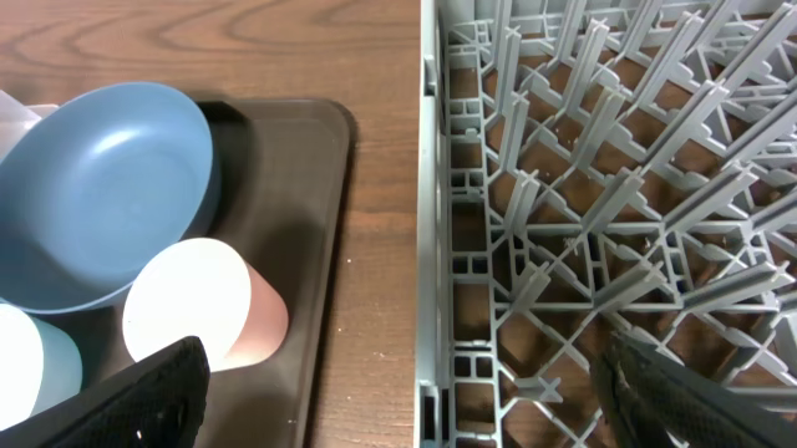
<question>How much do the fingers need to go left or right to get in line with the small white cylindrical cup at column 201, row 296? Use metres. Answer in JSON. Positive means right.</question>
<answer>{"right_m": -0.108}</answer>
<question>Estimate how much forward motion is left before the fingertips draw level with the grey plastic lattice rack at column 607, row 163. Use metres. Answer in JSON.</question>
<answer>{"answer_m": 0.231}</answer>
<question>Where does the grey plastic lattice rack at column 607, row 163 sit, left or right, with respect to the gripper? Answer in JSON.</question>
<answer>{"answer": "right"}</answer>
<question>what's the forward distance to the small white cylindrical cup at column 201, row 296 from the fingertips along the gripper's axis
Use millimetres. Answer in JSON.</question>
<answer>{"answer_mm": 114}</answer>
